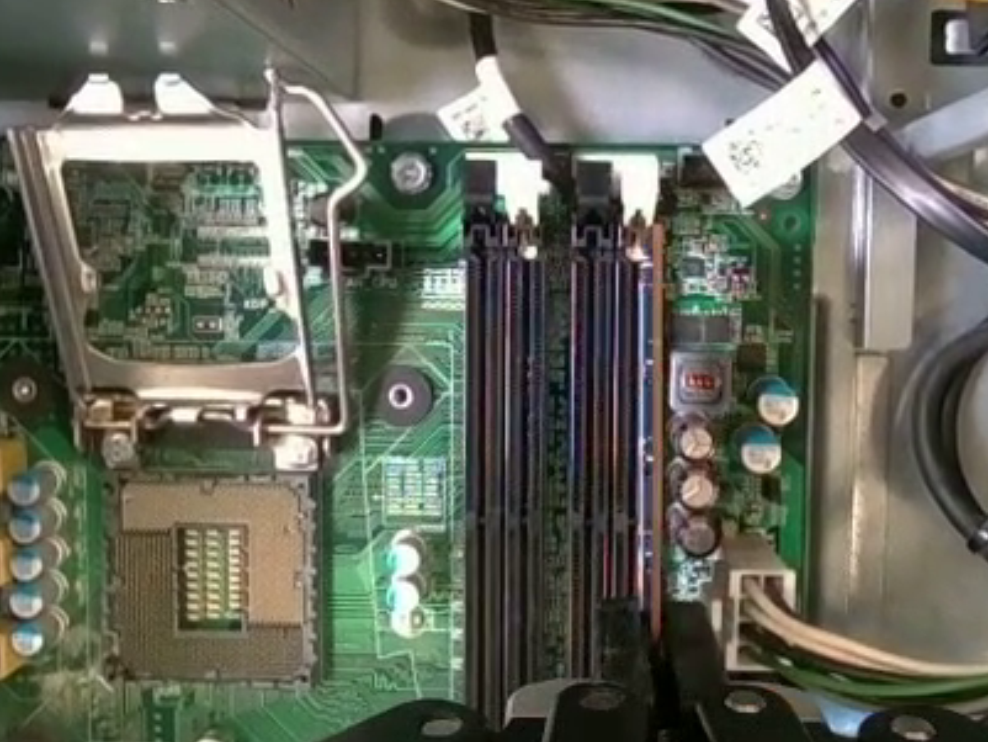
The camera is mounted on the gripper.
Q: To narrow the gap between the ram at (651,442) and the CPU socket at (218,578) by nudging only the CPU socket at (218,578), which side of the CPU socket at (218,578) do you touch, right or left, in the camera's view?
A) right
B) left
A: B) left
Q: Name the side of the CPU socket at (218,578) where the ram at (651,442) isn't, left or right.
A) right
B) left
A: B) left
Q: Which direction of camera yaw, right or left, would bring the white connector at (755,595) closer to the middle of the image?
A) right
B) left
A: A) right
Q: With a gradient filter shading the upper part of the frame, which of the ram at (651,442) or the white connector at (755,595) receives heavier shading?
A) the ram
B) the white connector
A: A) the ram
